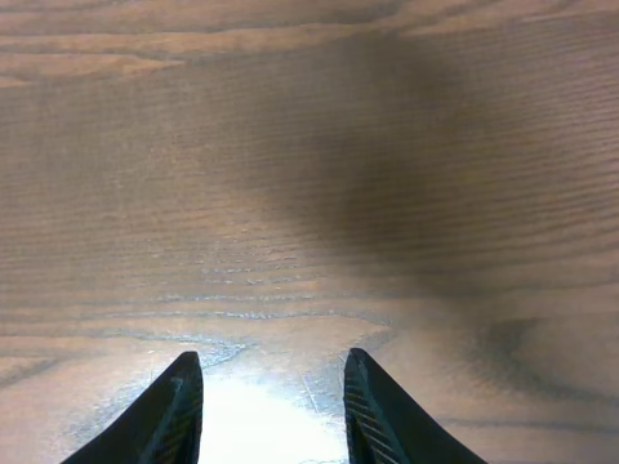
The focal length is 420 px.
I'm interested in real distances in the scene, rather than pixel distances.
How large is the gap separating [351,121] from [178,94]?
11.1 cm

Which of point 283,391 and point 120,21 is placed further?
point 120,21

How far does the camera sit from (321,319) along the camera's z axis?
9.53 inches

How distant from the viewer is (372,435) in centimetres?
6.8

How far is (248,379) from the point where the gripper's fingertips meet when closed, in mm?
152

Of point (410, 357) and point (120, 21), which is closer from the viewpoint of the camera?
point (410, 357)

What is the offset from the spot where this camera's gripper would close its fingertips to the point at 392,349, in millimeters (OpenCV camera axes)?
(55, 32, 146)

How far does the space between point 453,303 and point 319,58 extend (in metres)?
0.170

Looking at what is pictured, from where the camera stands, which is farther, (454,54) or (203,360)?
(454,54)

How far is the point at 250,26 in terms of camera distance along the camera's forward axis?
0.885ft

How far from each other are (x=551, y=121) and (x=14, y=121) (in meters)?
0.338

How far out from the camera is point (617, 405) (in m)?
0.239

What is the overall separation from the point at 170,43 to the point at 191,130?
0.064 m

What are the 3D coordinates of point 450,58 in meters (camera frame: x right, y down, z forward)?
(0.087, -0.108, 0.269)

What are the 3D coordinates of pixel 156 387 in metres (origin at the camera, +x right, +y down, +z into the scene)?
(-0.028, 0.028, 0.074)

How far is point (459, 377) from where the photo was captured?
23.9 centimetres

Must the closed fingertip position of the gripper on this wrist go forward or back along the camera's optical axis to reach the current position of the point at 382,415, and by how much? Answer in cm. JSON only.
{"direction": "back", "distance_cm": 2.6}

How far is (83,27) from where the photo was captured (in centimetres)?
26.7

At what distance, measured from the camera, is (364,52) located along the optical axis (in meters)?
0.268

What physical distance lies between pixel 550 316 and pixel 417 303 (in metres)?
0.073

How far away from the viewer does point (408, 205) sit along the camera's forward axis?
0.831ft

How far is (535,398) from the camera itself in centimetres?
23.8

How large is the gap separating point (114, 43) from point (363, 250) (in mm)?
212

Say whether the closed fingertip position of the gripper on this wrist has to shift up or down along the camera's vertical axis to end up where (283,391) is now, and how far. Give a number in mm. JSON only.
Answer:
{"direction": "down", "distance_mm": 55}

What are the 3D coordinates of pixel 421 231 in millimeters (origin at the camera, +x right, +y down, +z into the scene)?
(64, 0, 251)
